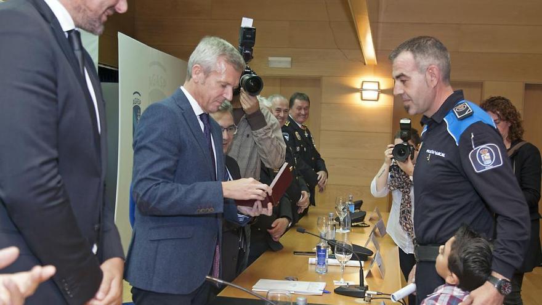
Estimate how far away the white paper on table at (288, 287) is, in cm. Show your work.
Opposite edges: (254, 285), (324, 288)
True size ≈ 28.9 cm
Apparent size = √((324 - 254)² + (288 - 285)²) = 70 px
Focal length ≈ 580 px
Depth = focal length × true size / apparent size = 580 × 28.9 / 70 = 239.5 cm
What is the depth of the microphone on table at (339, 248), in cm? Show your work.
Opposite edges: (297, 228), (363, 298)
True size ≈ 38.6 cm
Apparent size = √((363 - 297)² + (298 - 228)²) = 96 px
Depth = focal length × true size / apparent size = 580 × 38.6 / 96 = 233.2 cm
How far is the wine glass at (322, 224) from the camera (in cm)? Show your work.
Opposite edges: (323, 215), (323, 236)
True size ≈ 11.1 cm
Apparent size = 236 - 215 = 21 px
Depth = focal length × true size / apparent size = 580 × 11.1 / 21 = 306.6 cm
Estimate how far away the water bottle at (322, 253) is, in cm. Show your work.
Opposite edges: (322, 232), (321, 274)
True size ≈ 19.5 cm
Apparent size = √((322 - 321)² + (274 - 232)²) = 42 px
Depth = focal length × true size / apparent size = 580 × 19.5 / 42 = 269.3 cm
